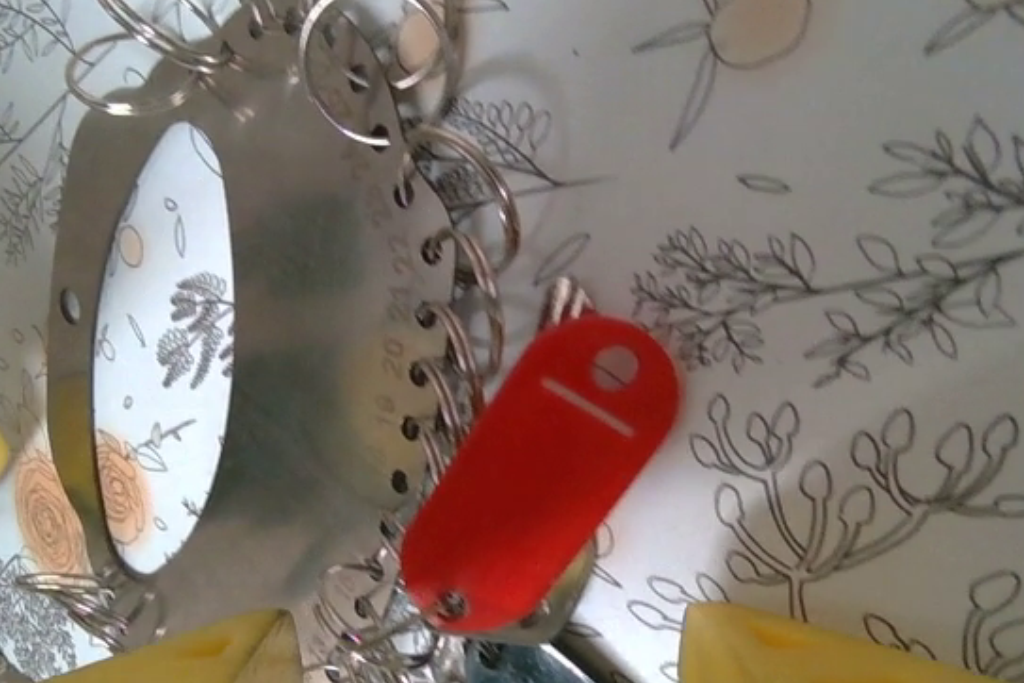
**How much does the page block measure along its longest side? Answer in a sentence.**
I don't see the page block anywhere in the frame.

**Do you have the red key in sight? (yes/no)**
yes

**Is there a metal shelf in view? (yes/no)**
no

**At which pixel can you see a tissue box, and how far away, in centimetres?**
I don't see any tissue box in this image.

